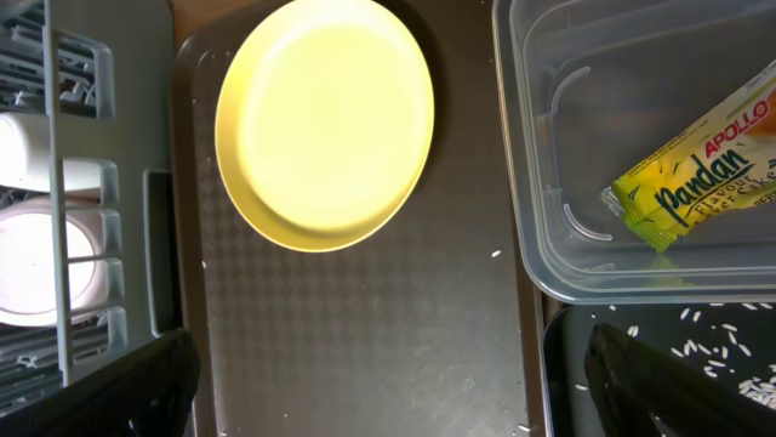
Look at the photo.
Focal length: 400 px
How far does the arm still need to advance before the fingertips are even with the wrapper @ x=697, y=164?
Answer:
about 0.117 m
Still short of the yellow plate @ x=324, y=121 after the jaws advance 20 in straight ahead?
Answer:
no
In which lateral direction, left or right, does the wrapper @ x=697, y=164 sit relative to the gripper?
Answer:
right
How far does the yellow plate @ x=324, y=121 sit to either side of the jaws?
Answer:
left by 0.047 m
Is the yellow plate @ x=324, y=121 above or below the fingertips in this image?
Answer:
above
